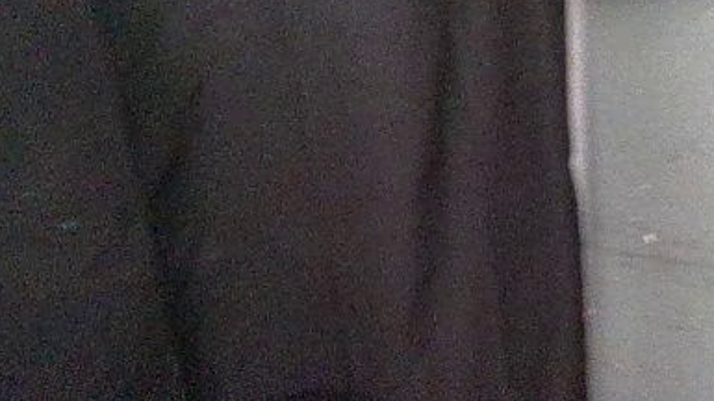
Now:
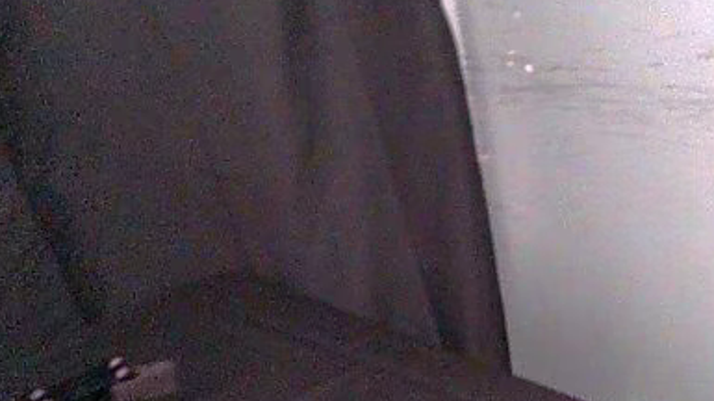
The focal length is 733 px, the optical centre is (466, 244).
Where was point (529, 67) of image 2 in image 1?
[650, 237]
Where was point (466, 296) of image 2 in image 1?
out of view
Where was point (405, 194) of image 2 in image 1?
[509, 336]
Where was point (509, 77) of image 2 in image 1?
[627, 242]
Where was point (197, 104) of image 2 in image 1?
[330, 233]
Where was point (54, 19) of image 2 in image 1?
[220, 148]
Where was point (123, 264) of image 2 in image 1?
[237, 373]
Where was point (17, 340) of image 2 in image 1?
out of view
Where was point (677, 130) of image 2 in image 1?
out of view
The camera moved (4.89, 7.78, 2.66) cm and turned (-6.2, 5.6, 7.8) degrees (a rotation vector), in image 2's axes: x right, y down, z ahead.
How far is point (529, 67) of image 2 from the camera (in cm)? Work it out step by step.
Match in image 1: (650, 237)
Lens distortion: small
Without the rotation = (650, 237) rotated by (6.2, -5.6, -7.8) degrees = (569, 138)
Disparity in y = 138 − 67 = 71 px
Pixels from centre = 138 − 244 = -106 px
Depth = (focal length × move down − pixels from centre × move ahead) ÷ disparity = (733 × 7.78 − (-106) × 2.66) ÷ 71 = (5702.74 − (-281.96)) ÷ 71 = 5984.7 ÷ 71 = 84.3 cm
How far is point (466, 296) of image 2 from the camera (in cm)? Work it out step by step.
Match in image 1: out of view, so can't triangulate
Depth by eye ≈ 97.3 cm
